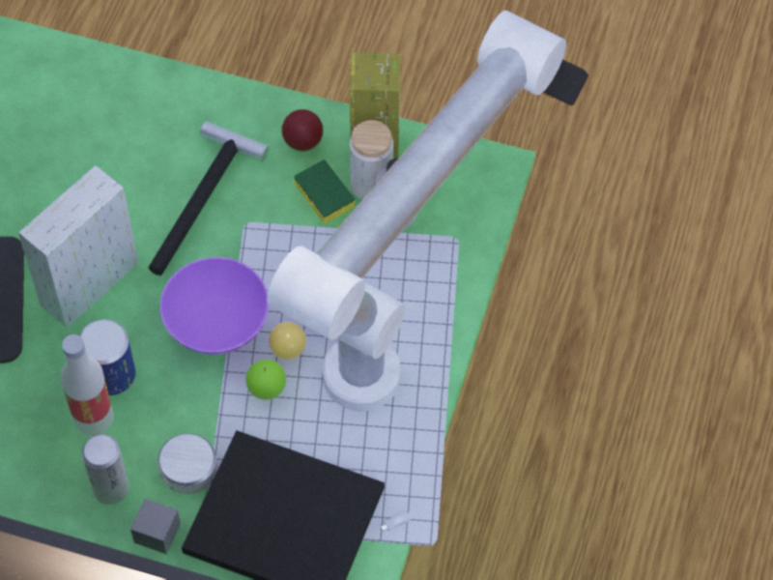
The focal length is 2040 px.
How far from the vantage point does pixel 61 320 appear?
3.09 metres

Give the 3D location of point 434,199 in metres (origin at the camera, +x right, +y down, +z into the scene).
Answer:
(0.075, -0.142, 3.211)

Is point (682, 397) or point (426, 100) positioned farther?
point (426, 100)

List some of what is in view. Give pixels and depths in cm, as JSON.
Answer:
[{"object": "sponge", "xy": [324, 191], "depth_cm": 318.9}, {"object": "ball", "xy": [287, 340], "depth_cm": 302.3}]

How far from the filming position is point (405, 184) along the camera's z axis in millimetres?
2720

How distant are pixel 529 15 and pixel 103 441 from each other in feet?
6.35

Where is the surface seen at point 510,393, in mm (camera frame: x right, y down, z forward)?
(244, 204, 4006)

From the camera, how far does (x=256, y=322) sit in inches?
120.97

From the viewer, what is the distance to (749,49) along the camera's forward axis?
441.9 centimetres

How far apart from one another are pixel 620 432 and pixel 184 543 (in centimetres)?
130.6

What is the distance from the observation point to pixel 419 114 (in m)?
4.33

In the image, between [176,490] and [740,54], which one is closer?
[176,490]

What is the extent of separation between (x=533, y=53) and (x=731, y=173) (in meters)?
1.49

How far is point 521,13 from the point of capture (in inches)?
175.84

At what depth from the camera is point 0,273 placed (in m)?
3.13

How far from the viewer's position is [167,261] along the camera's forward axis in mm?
3133

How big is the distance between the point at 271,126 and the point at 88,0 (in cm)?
134.2

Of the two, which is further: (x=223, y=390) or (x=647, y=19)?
(x=647, y=19)
